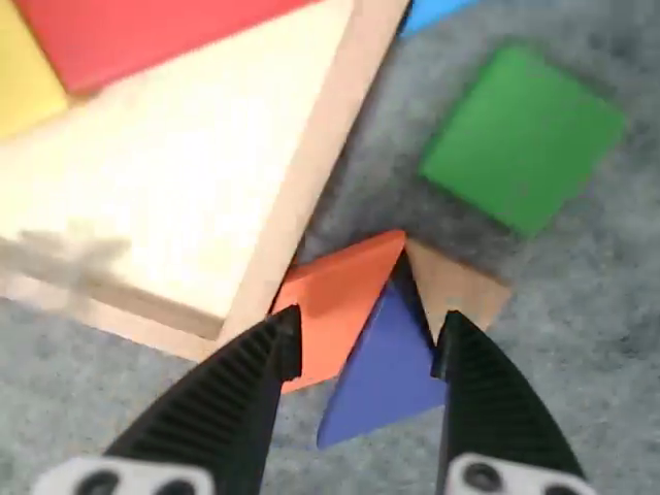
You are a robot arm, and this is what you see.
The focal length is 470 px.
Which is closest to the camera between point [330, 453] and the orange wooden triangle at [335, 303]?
orange wooden triangle at [335, 303]

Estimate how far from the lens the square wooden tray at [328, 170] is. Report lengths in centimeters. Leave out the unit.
11.3

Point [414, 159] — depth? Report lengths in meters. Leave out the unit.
0.121

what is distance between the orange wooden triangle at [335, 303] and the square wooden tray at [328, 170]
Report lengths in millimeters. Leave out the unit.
40

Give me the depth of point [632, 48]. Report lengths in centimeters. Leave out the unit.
10.8

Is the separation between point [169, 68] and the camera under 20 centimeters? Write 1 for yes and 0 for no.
1

